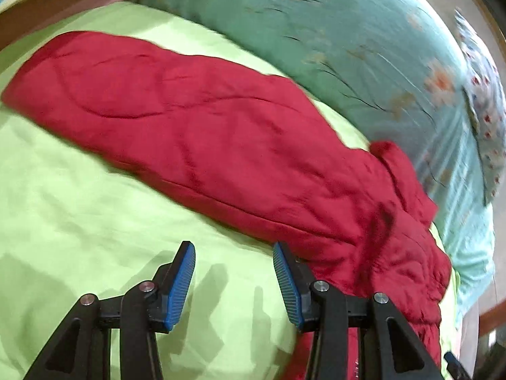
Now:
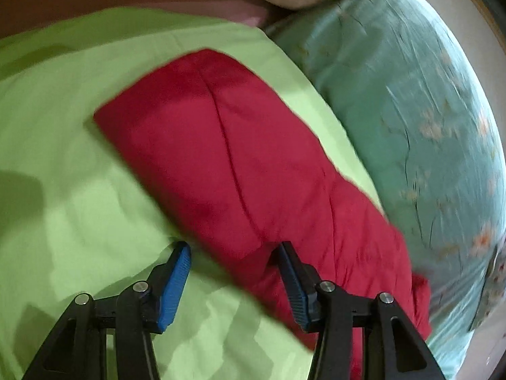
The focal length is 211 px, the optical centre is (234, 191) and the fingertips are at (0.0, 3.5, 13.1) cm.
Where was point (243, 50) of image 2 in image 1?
[100, 21]
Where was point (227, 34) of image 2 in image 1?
[86, 18]
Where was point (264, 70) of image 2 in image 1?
[119, 26]
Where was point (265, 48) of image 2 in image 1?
[124, 10]
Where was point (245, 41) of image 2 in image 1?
[103, 15]
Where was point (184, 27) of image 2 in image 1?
[52, 32]
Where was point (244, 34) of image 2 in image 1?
[104, 10]
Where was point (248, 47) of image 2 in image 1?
[106, 17]
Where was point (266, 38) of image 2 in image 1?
[128, 4]
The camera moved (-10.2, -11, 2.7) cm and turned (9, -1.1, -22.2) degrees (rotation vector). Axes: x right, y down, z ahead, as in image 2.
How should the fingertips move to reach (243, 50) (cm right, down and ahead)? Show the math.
Same point in image 1: (100, 21)
Lens distortion: too large to triangulate
Depth by eye ~ 17.6 cm
Right of the camera ~ 1.0 cm
Down from the camera ~ -14.1 cm
From the fingertips = (right, down, depth) - fingertips = (1.0, -14.1, 17.6) - (0.0, 3.5, 13.1) = (1.0, -17.6, 4.5) cm
Is that point where the fingertips would close? no
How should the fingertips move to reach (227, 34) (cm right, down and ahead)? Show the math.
Same point in image 1: (86, 18)
Lens distortion: too large to triangulate
Depth by eye ~ 17.2 cm
Right of the camera ~ -0.7 cm
Down from the camera ~ -16.2 cm
From the fingertips = (right, down, depth) - fingertips = (-0.7, -16.2, 17.2) - (0.0, 3.5, 13.1) = (-0.7, -19.7, 4.1) cm
Is that point where the fingertips would close? no
